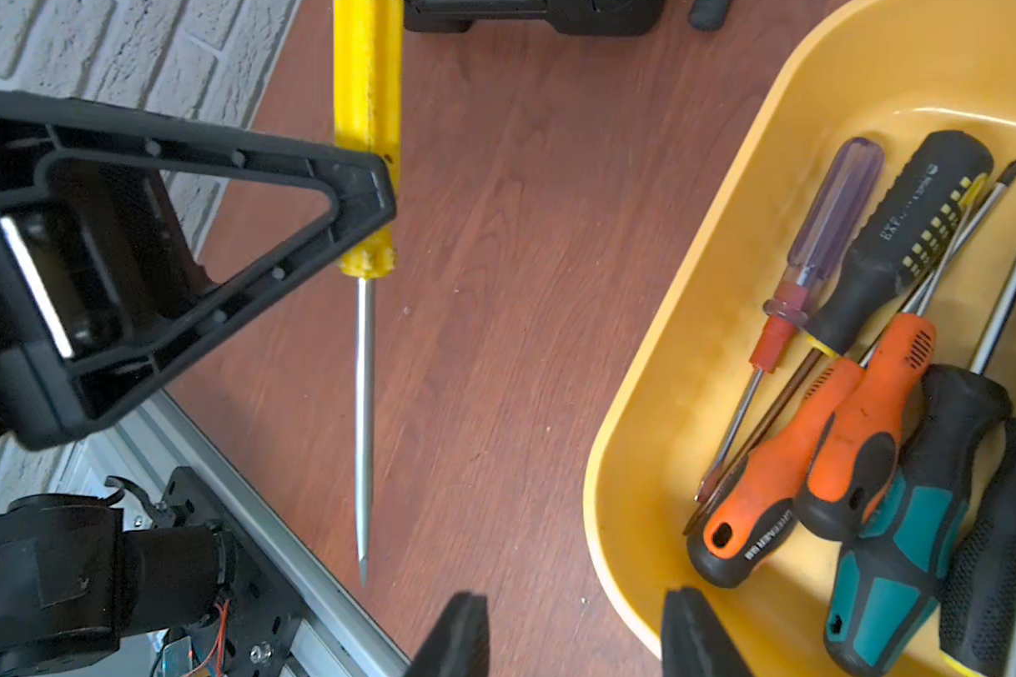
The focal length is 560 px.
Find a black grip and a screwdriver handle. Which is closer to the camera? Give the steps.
Black grip: pixel (892, 253), depth ≈ 21.8 cm
Screwdriver handle: pixel (897, 555), depth ≈ 19.2 cm
Comparison: 19.2 < 21.8
Closer: screwdriver handle
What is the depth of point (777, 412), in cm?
24.4
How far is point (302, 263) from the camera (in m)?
0.149
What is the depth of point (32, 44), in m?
0.508
